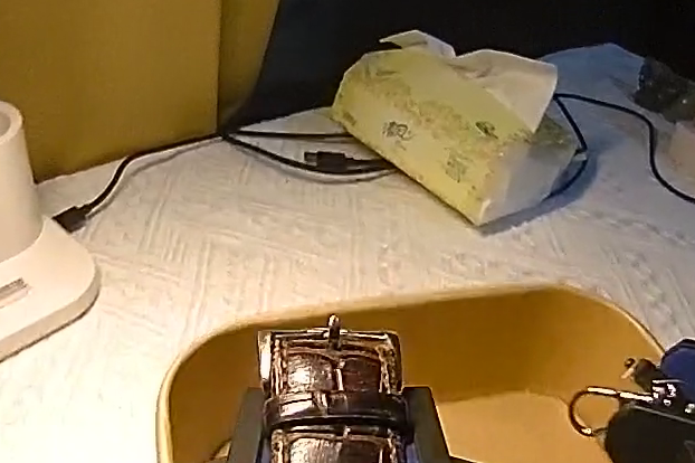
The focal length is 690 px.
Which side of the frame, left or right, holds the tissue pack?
Right.
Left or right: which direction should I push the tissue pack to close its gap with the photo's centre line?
Left.
